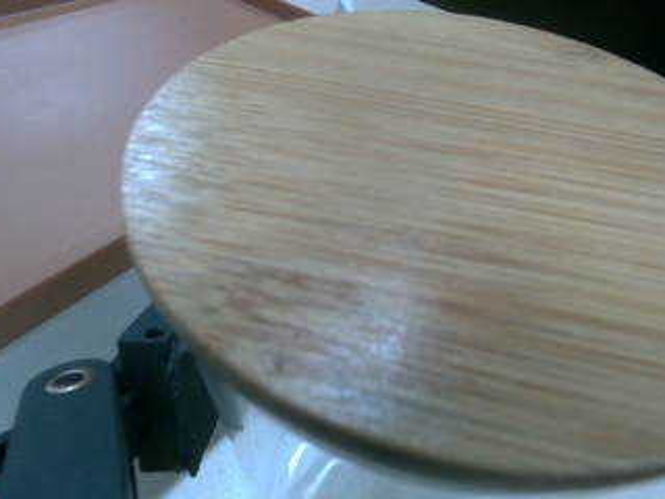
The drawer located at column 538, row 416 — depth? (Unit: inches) I can't tell, because I don't see any drawer.
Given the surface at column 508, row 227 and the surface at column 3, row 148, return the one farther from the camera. The surface at column 3, row 148
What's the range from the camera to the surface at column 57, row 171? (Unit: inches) 5.8 inches
